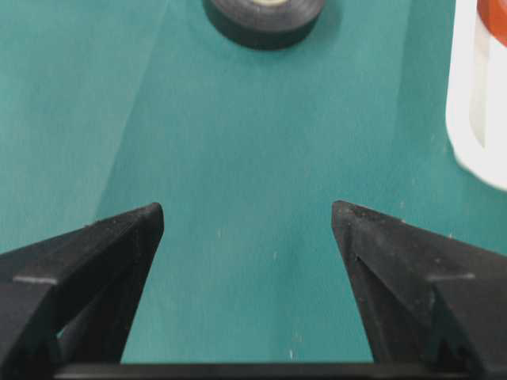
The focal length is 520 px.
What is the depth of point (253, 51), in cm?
28.8
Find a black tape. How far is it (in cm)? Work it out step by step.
Position in the image: (263, 14)
Opposite edges: (213, 25), (314, 25)
Size in pixels = 314 - 213 = 101 px
True size: about 5.6 cm
Distance = focal length * true size / size in pixels = 520 * 5.6 / 101 = 28.8 cm
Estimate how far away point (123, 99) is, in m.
0.268
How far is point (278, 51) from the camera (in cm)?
29.0
